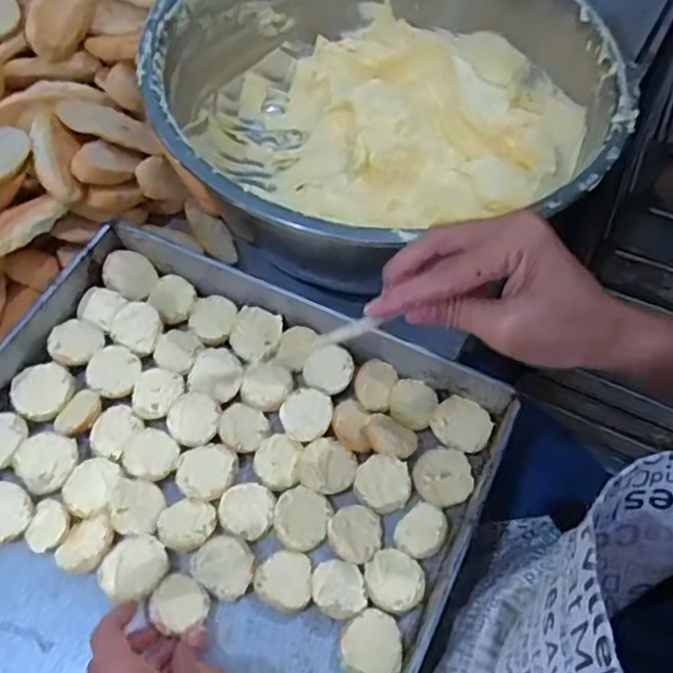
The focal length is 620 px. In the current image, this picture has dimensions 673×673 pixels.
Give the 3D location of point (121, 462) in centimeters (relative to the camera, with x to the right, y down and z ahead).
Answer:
(-15.8, 9.3, 45.1)

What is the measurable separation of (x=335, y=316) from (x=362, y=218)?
0.149 metres

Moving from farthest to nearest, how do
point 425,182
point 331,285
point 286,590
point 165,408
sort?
point 425,182
point 331,285
point 165,408
point 286,590

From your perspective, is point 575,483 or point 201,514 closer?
point 201,514

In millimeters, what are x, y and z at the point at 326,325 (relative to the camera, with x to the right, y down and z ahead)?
(-8, -7, 492)

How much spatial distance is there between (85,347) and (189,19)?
0.970 feet

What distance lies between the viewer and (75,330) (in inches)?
19.79

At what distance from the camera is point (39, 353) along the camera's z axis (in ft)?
1.572

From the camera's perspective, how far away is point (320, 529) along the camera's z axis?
436 millimetres

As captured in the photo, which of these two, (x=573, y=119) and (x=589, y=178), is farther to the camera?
(x=573, y=119)

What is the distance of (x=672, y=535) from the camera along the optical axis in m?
0.202

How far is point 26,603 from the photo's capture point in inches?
16.28

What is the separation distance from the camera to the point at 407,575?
1.355 feet

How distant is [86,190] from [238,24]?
231 mm

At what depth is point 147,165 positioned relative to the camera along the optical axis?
526mm

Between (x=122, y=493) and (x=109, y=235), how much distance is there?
8.38 inches

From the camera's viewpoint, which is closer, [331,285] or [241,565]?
[241,565]

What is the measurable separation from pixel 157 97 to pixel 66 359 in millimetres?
212

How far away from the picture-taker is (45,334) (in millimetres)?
482

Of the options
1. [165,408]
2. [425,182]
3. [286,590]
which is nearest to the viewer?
[286,590]

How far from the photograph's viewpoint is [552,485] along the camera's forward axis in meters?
0.492

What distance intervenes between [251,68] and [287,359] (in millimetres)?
328

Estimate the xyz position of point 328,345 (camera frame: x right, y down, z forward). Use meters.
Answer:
(-0.006, 0.008, 0.494)
